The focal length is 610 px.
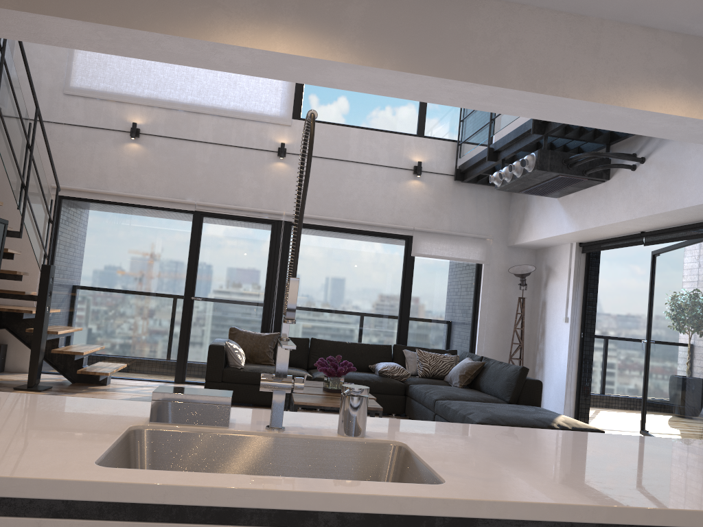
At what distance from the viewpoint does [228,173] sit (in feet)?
23.9

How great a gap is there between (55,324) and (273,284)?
2513 mm

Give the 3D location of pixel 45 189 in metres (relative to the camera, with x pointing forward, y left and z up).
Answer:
(5.87, 2.95, 0.80)

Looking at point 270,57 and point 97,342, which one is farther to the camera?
point 97,342

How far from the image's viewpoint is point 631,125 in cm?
342

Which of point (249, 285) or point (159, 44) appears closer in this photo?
point (159, 44)

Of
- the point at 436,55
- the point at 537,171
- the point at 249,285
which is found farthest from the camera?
the point at 249,285

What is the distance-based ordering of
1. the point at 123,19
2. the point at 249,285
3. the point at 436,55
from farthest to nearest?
the point at 249,285, the point at 436,55, the point at 123,19

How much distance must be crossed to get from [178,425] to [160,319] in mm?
5883

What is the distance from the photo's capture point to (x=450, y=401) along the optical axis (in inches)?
204

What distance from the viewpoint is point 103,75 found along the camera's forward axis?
7.10 metres

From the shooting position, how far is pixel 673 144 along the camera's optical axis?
479cm

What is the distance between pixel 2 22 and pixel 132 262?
4522 millimetres

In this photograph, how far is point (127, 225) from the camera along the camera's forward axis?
23.4ft

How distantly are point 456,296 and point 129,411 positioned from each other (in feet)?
20.9

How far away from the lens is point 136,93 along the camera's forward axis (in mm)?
7150

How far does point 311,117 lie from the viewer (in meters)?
1.42

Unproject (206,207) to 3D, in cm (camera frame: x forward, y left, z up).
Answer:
(721, 172, 77)

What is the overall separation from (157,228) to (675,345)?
5.76 m

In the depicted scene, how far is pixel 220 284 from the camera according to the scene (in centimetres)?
730

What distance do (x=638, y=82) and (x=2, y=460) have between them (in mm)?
3245

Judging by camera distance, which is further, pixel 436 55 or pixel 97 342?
pixel 97 342

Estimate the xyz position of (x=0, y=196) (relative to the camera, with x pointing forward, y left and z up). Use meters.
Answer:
(6.87, 3.96, 0.86)
